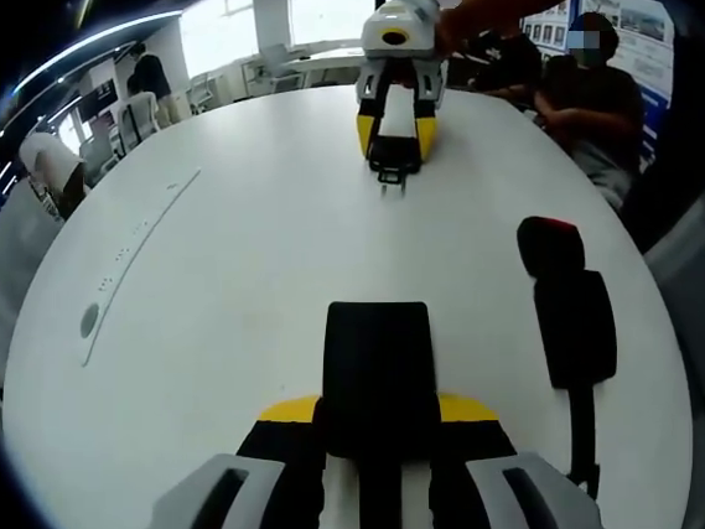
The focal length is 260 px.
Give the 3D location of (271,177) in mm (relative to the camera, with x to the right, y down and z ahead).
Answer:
(-89, -95, 268)

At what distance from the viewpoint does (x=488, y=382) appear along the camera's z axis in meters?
0.12

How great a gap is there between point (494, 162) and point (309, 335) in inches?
11.05

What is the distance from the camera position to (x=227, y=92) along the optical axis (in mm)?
3424

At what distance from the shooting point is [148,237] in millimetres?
233

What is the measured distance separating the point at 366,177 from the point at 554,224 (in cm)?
17.7

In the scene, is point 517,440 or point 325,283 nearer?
point 517,440

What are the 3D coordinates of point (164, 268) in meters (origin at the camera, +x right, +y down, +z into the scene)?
(-0.175, 0.002, 0.197)

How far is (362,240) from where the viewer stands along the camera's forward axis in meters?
0.19

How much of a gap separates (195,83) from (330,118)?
448.8 centimetres

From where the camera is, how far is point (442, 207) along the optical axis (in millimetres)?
213

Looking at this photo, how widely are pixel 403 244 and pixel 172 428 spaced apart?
205mm

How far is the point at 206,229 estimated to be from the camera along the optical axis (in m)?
0.22

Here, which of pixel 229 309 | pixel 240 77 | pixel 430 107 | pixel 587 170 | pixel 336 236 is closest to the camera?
pixel 229 309

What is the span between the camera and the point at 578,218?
0.20 meters

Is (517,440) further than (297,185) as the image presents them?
No

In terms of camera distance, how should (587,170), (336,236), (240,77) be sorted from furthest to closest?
(240,77) > (587,170) > (336,236)

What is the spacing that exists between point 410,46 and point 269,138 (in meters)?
0.24

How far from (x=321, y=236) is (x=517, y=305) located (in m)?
0.15

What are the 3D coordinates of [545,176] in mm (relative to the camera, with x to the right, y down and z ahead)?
(238, -113, 249)

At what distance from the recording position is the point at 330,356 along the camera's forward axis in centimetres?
10.7

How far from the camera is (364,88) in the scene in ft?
0.81

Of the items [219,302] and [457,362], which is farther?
[219,302]
